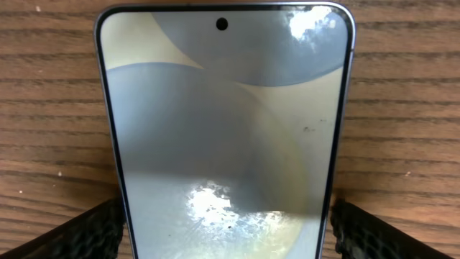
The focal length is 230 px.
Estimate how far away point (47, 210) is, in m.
0.097
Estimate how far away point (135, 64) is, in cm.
7.3
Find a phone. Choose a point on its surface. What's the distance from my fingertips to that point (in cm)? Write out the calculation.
Where the fingertips would meet: pixel (228, 213), depth ~ 9.5 cm
Phone: pixel (226, 74), depth ~ 7.4 cm
Ahead = object depth - fingertip depth = 7.4 - 9.5 = -2.1 cm
Right of the fingertips ~ -0.1 cm
Down from the fingertips ~ -5.1 cm
Distance = sqrt(ahead**2 + right**2 + down**2) = sqrt((-2.1)**2 + (-0.1)**2 + (-5.1)**2) = 5.5 cm
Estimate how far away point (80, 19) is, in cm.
7.3
